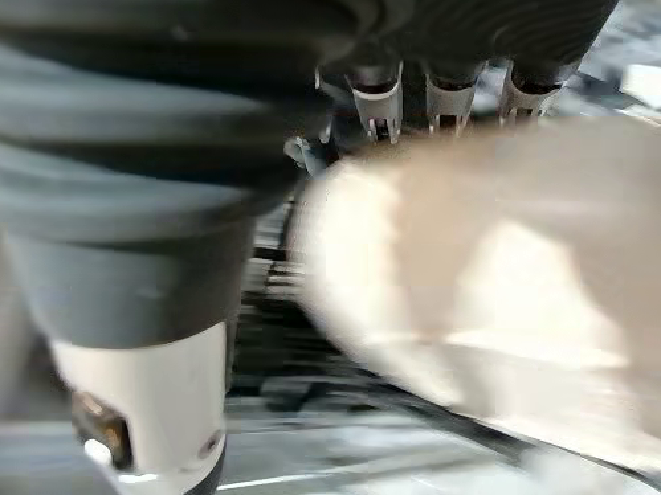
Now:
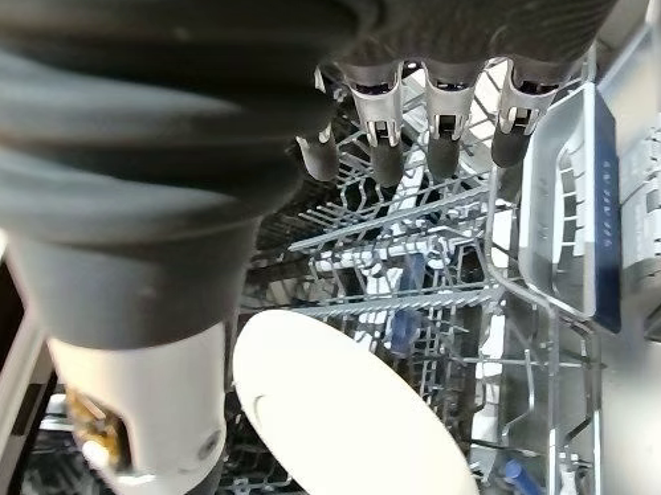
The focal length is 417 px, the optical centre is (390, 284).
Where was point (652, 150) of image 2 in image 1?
out of view
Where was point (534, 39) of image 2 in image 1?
on the gripper
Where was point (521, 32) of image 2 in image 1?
on the gripper
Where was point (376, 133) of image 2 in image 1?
on the gripper
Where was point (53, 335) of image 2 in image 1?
on the gripper
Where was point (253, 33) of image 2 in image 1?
on the gripper
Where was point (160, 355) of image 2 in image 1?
on the gripper
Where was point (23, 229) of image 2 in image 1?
on the gripper
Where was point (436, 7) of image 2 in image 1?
on the gripper
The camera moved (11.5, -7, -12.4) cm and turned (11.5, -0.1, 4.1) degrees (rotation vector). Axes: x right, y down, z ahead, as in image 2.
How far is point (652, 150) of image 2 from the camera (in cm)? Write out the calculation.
In image 1: out of view, so can't triangulate
Depth ≈ 27.9 cm
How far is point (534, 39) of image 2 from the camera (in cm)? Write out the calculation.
In image 1: it moves with the camera, so can't triangulate
Depth ≈ 8.0 cm
